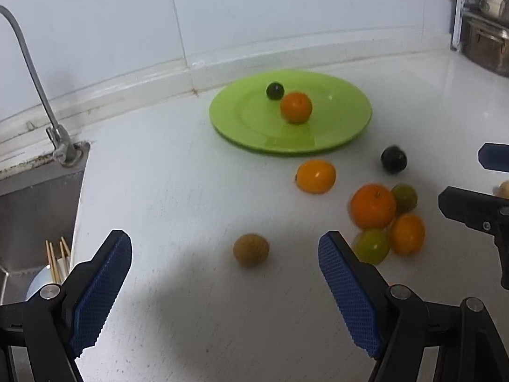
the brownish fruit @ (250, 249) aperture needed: 1.1 inches
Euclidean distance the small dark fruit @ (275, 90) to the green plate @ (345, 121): 4.5 inches
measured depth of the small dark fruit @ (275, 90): 15.7 inches
